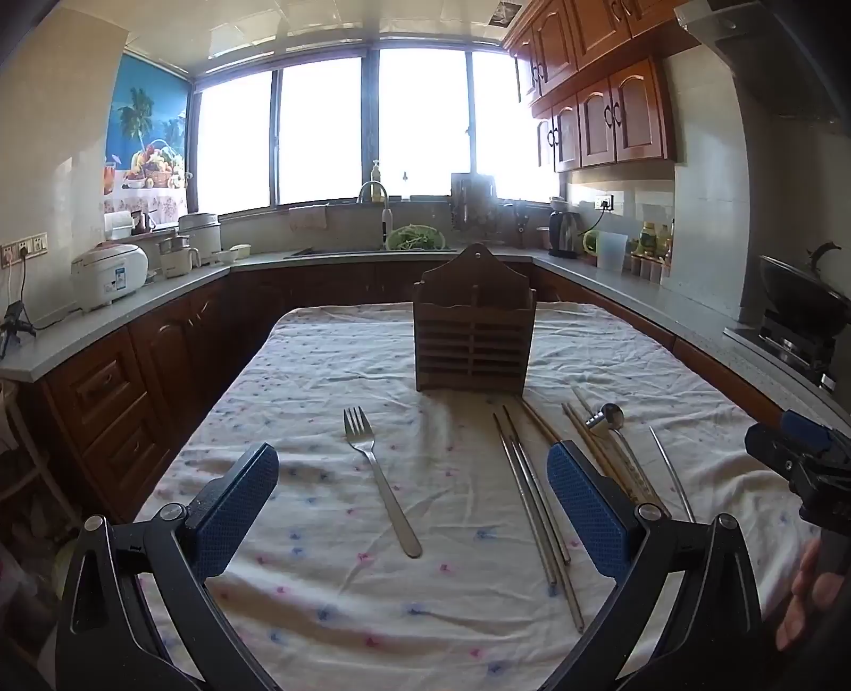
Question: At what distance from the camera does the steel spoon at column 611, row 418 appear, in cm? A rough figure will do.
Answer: approx. 33 centimetres

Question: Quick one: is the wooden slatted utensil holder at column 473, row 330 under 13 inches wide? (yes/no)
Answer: yes

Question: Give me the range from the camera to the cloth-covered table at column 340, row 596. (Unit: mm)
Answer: approx. 170 millimetres

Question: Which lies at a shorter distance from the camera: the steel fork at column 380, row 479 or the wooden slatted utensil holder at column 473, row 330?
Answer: the steel fork

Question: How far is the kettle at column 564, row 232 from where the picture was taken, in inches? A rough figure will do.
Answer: approx. 55 inches

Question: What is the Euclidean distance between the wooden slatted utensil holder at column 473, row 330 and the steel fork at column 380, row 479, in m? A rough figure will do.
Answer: approx. 0.20 metres

